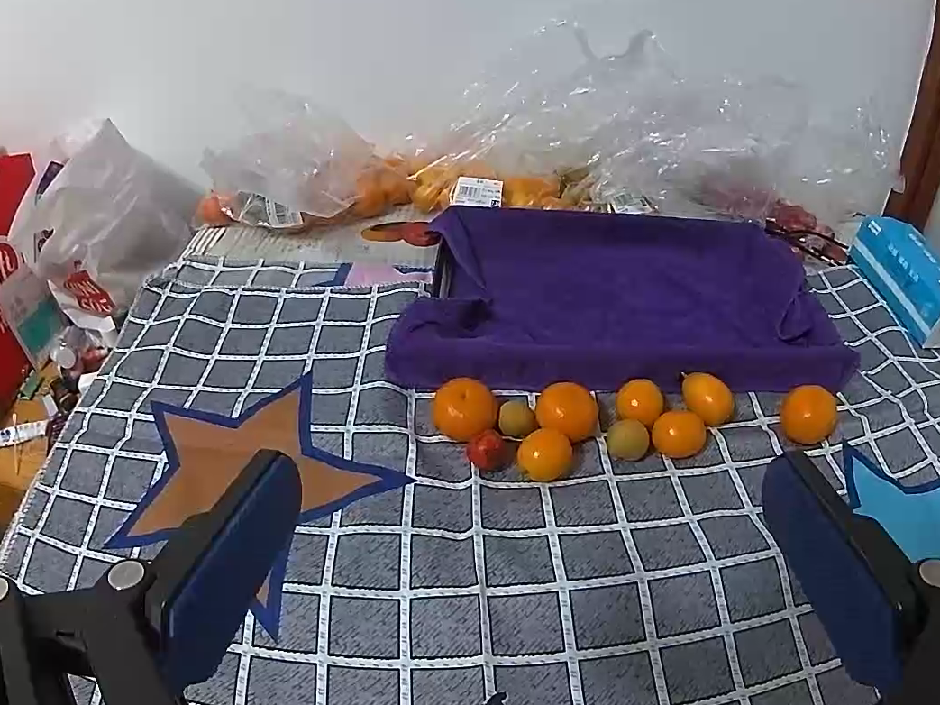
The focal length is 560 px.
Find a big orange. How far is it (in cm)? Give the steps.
Pixel: (464, 409)
Edge pixels: (434, 423), (491, 392)
Apparent size = √((491 - 434)² + (423 - 392)²) = 65 px
Physical size ≈ 4.1 cm
Depth = focal length × physical size / apparent size = 560 × 4.1 / 65 = 35.3 cm
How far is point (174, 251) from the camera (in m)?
0.578
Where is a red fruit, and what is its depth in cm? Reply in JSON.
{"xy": [485, 450], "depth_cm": 32.0}
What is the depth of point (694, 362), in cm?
38.4
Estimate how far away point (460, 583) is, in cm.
25.8
